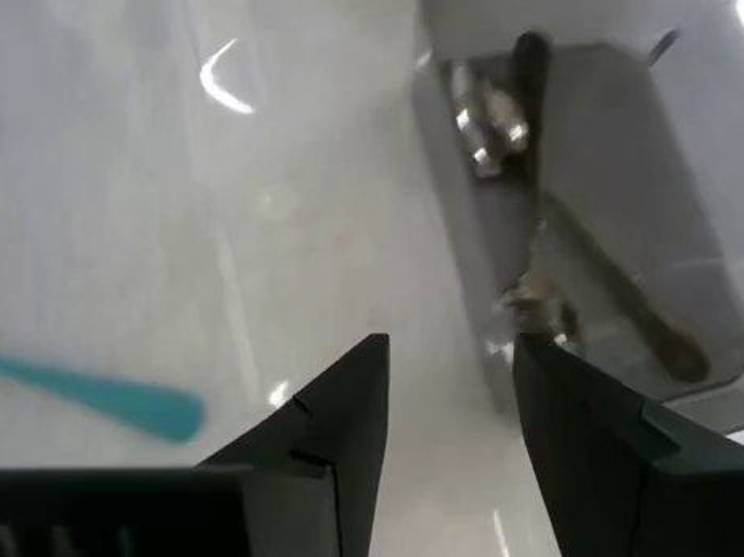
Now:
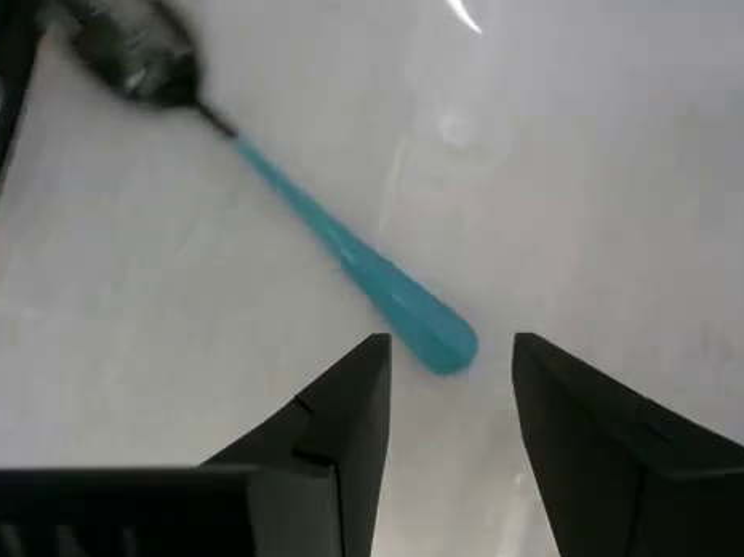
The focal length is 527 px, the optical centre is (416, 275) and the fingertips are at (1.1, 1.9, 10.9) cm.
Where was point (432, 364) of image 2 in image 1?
[171, 438]
